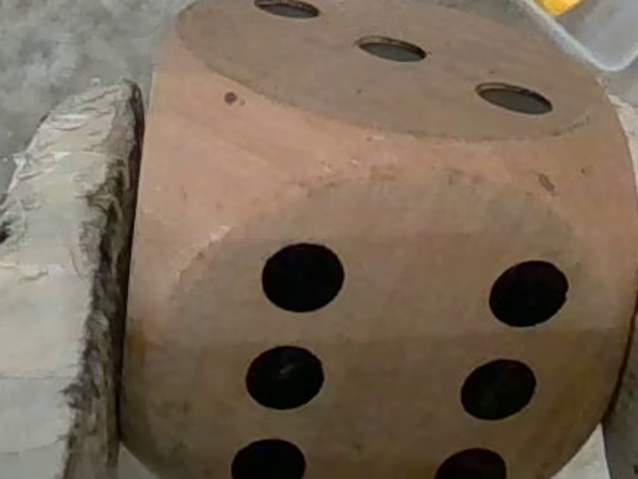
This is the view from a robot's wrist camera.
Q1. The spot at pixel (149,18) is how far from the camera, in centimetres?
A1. 56.0 centimetres, roughly.

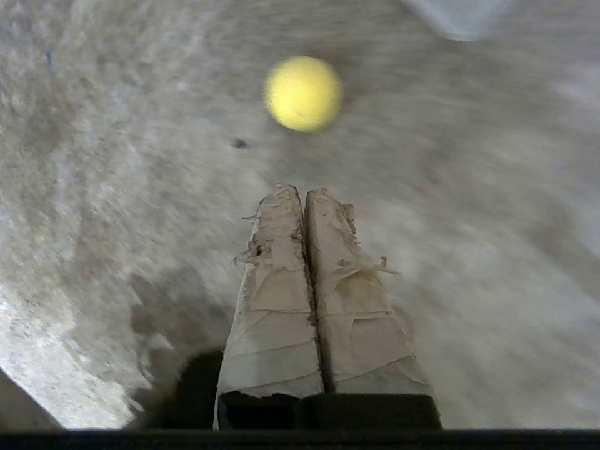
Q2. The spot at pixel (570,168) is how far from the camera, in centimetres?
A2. 38.4 centimetres, roughly.

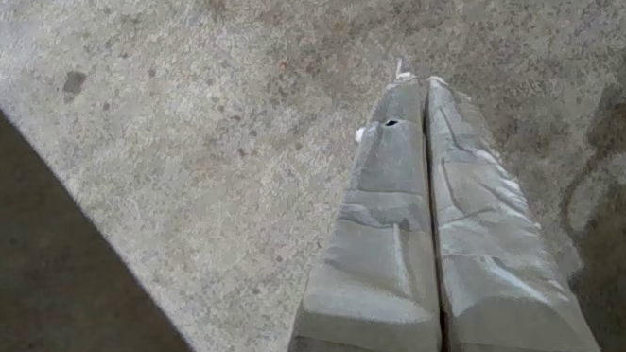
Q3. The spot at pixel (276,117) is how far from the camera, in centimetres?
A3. 57.0 centimetres, roughly.

